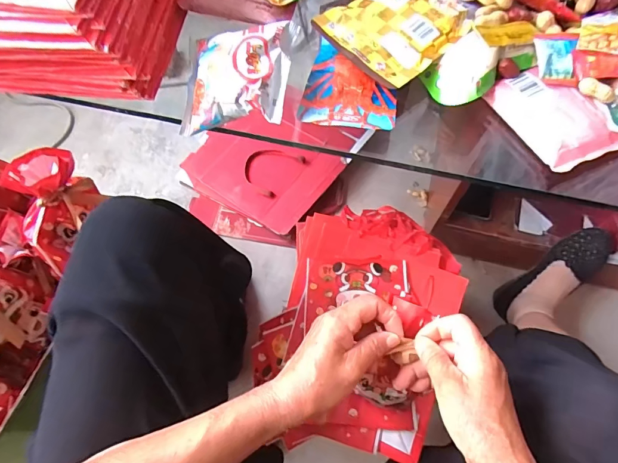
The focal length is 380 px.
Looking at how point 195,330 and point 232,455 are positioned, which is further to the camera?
point 195,330

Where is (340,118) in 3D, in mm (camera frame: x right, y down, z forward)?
(33, -116, 388)

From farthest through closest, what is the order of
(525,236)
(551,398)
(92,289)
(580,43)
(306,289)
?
(525,236), (306,289), (580,43), (551,398), (92,289)

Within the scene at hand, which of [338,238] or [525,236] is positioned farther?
[525,236]

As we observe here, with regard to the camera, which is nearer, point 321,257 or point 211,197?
point 321,257

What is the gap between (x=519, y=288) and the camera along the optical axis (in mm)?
753

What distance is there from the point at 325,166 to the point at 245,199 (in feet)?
0.659

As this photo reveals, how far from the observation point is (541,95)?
379mm

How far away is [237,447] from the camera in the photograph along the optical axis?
0.285 meters

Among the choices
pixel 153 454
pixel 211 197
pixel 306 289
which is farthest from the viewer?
pixel 211 197

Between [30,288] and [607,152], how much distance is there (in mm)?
673

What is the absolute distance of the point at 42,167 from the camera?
434 millimetres

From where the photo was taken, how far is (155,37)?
15.91 inches

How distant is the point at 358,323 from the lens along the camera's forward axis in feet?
1.093

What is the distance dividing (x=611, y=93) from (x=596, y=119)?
0.035 meters

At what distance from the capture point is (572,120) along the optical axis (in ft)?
1.199

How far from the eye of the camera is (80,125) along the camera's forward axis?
994 mm

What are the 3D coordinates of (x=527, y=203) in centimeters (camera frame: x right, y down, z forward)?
(43.4, -5.5, 75.5)

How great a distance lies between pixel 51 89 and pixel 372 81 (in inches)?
13.96

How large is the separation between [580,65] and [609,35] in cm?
3.8

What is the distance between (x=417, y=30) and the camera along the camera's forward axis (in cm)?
40.4

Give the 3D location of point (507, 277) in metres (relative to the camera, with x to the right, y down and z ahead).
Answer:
(0.429, 0.099, 0.820)

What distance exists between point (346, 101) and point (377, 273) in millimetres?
270
